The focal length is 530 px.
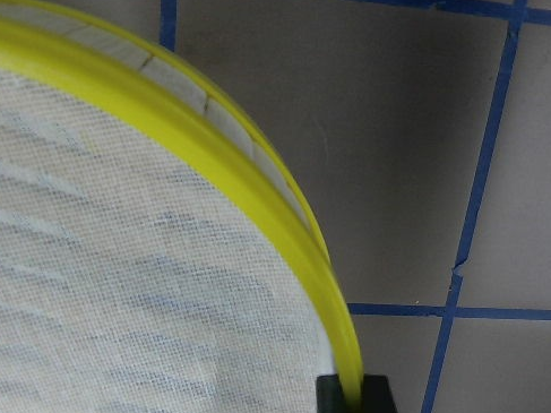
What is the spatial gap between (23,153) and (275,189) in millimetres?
85

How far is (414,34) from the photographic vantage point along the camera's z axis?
14.14 inches

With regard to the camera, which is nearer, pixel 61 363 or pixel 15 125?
pixel 15 125

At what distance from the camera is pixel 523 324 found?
17.49 inches

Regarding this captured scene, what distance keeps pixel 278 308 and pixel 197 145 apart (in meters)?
0.075

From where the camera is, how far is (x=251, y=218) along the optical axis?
0.425 feet

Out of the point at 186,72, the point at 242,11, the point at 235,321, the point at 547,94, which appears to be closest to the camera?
the point at 186,72

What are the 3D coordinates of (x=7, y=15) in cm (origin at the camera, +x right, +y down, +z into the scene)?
(-6.1, -4.3, 12.4)

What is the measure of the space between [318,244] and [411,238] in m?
0.291

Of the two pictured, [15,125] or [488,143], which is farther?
[488,143]

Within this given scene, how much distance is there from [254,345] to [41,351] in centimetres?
7.8

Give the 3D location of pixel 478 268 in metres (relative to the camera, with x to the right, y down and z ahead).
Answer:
(0.167, 0.051, 0.423)

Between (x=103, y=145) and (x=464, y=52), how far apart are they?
0.949ft

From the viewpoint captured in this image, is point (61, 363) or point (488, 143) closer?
point (61, 363)

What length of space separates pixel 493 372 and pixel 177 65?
42.6 centimetres

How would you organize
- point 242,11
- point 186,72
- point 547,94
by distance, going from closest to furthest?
point 186,72 < point 242,11 < point 547,94

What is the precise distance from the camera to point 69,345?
192 millimetres

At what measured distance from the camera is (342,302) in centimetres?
14.0

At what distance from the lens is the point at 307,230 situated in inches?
5.30

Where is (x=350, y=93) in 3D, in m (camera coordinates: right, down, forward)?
(0.053, -0.080, 0.371)

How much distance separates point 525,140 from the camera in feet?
1.275

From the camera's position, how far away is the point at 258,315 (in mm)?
178

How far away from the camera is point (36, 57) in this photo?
117 millimetres
